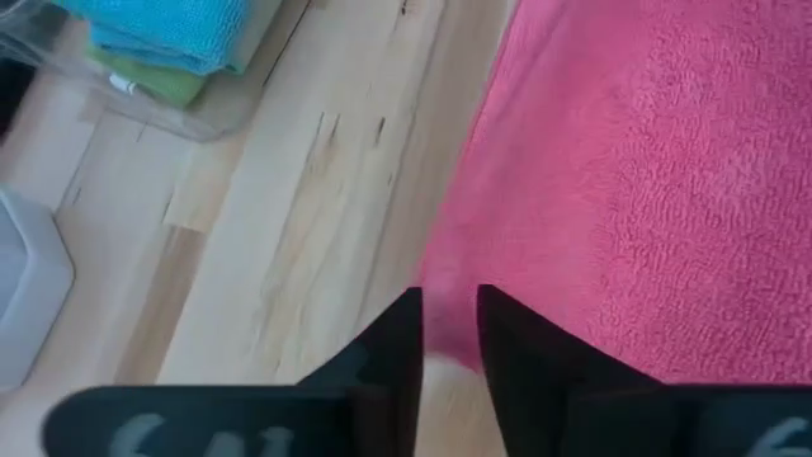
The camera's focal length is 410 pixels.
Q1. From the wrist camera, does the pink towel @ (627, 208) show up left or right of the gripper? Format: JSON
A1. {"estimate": "right"}

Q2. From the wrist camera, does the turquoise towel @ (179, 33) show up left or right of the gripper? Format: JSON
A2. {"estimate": "left"}

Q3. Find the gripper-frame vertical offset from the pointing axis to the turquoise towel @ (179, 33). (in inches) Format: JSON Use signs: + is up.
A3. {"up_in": 3.2}

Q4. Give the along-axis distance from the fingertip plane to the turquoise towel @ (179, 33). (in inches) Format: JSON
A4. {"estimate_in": 5.2}

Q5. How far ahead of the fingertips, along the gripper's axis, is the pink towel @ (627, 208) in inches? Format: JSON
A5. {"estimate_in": 2.4}

